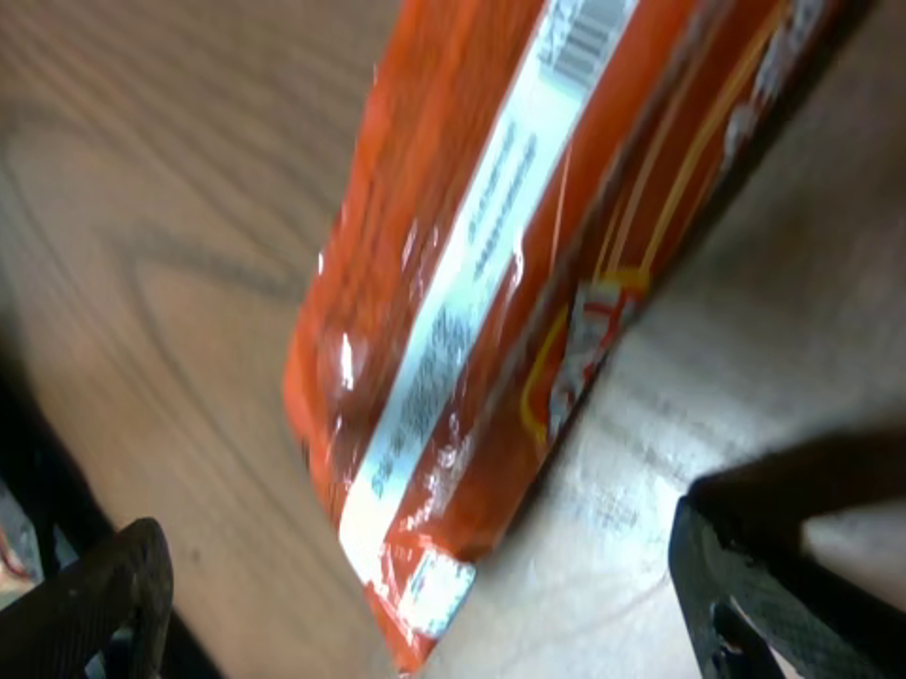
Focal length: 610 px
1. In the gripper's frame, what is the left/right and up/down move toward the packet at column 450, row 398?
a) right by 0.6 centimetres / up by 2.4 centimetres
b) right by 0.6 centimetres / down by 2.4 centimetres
a
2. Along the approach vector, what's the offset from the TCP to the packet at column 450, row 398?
0.8 centimetres
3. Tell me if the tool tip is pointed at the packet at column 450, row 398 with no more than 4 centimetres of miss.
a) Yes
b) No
a
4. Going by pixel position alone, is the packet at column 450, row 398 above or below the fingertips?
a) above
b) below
a
